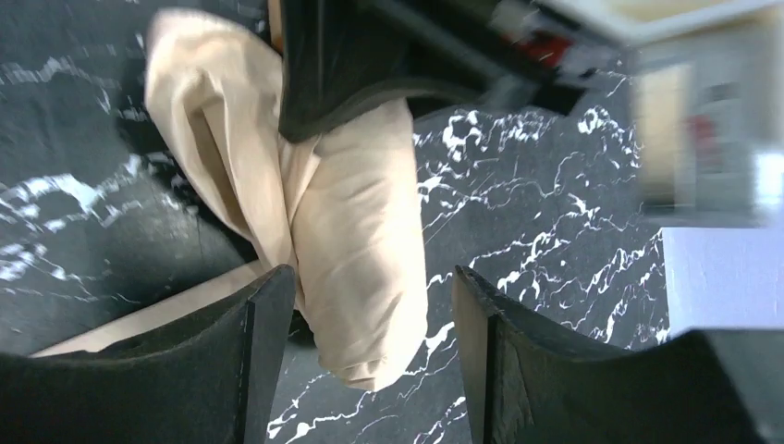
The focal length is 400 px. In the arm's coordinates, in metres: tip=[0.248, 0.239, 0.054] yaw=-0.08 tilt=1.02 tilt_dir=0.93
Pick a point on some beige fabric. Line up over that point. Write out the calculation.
Beige fabric: pixel (317, 198)
Spot straight below the gripper: (371, 273)
Error right in the image ~ -0.018 m
Error up in the image ~ 0.028 m
Image right, in the arm's axes = (cos(yaw), sin(yaw)) = (cos(-0.08), sin(-0.08)) = (0.997, -0.080)
Image up, in the arm's axes = (-sin(yaw), cos(yaw)) = (0.080, 0.997)
Move = error right * image right + error up * image up = -0.018 * (0.997, -0.080) + 0.028 * (0.080, 0.997) = (-0.016, 0.029) m
New position = tip + move = (0.248, 0.239) + (-0.016, 0.029) = (0.232, 0.268) m
Length of the move = sqrt((-0.016)**2 + 0.029**2) = 0.033 m
Already lined up (within 0.02 m)? 0.033 >= 0.02, so no
